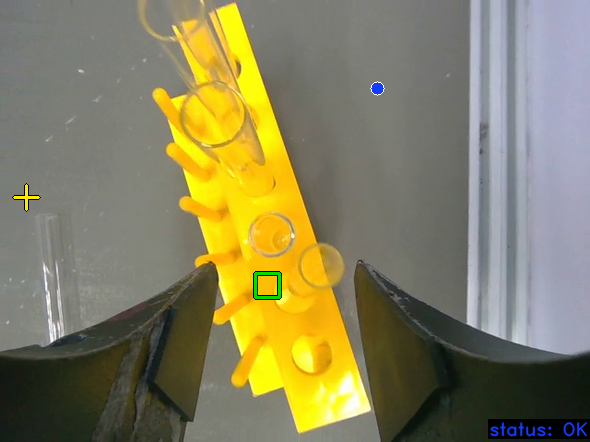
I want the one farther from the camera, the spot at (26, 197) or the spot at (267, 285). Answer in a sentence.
Of the spot at (26, 197) and the spot at (267, 285), the one with the larger depth is the spot at (26, 197).

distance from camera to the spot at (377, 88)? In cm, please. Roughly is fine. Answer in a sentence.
The scene depth at the spot at (377, 88) is 29 cm.

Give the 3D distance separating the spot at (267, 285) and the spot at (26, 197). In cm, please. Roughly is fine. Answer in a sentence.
The spot at (267, 285) and the spot at (26, 197) sit about 23 cm from each other.

